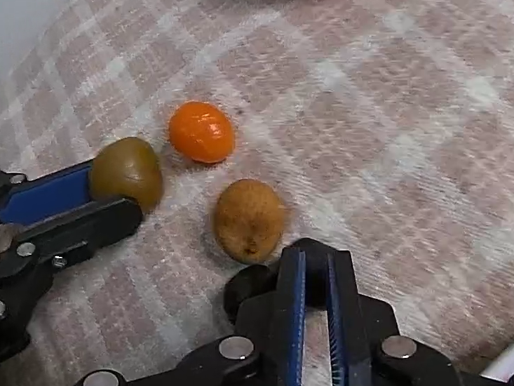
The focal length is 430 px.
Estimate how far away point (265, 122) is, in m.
0.18
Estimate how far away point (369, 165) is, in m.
0.16
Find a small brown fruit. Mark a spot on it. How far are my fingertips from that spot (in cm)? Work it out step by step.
Where the fingertips would meet: pixel (313, 273), depth ≈ 12.9 cm
Small brown fruit: pixel (249, 212), depth ≈ 14.5 cm
Ahead = object depth − fingertip depth = 14.5 − 12.9 = 1.6 cm
Right of the fingertips ≈ -2.2 cm
Down from the fingertips ≈ -1.7 cm
Total distance = √(ahead² + right² + down²) = √(1.6² + (-2.2)² + (-1.7)²) = 3.2 cm
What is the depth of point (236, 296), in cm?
13.9
